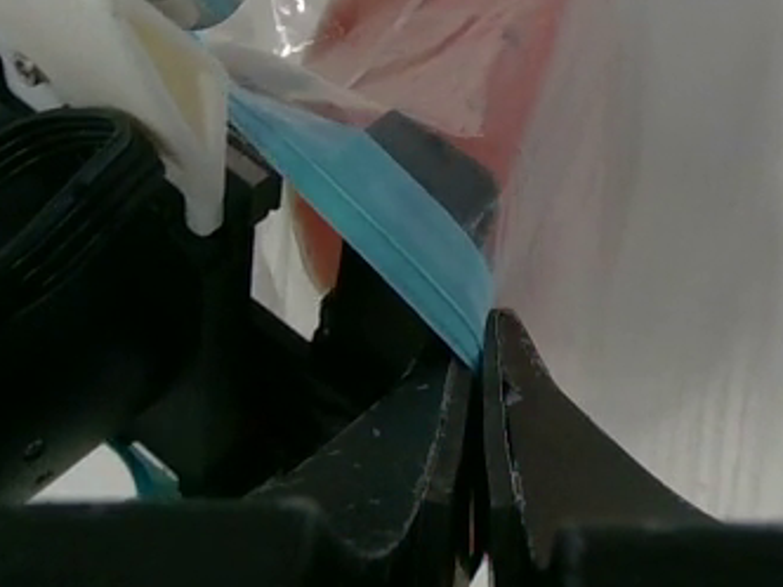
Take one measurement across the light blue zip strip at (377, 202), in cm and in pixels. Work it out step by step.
Real size: about 1.3 cm
Endpoints: (343, 237), (407, 174)
Size in pixels = sqrt((407 - 343)^2 + (237 - 174)^2) = 90 px
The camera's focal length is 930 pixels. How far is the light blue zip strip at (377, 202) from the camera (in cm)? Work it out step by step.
Distance = focal length * real size / size in pixels = 930 * 1.3 / 90 = 13.4 cm
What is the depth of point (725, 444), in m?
0.245
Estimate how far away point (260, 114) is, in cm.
13.3
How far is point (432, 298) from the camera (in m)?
0.130
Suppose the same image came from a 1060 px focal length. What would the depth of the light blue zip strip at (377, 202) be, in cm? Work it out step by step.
Distance = focal length * real size / size in pixels = 1060 * 1.3 / 90 = 15.3 cm
